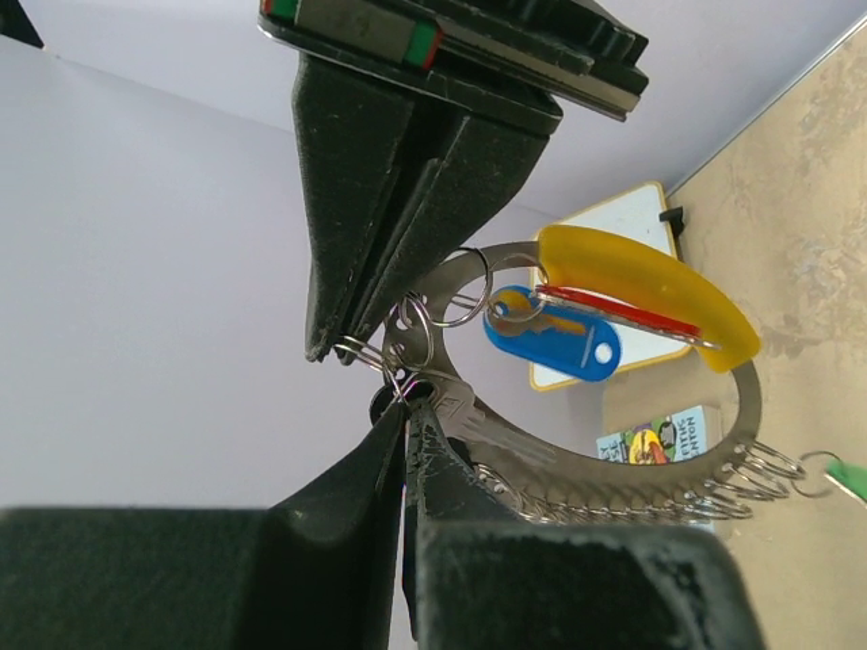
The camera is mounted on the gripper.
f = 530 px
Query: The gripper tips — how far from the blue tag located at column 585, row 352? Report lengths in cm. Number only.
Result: 6.0
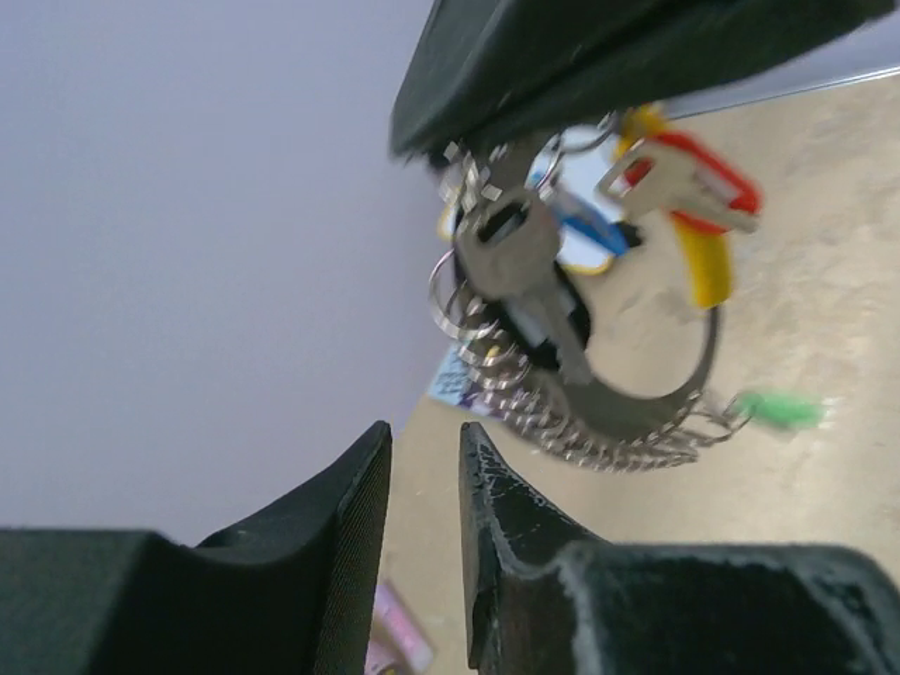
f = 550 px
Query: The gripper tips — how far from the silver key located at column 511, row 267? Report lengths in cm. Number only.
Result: 5.2
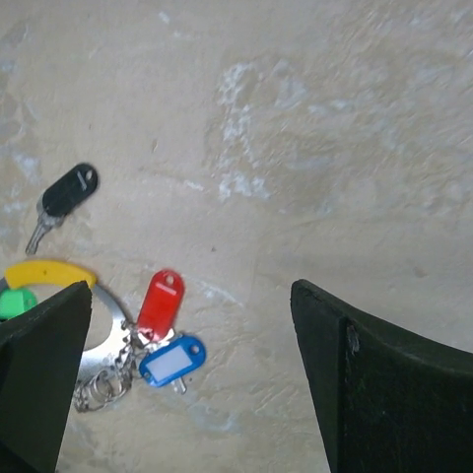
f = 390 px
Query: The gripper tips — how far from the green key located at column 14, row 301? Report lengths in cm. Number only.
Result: 19.9
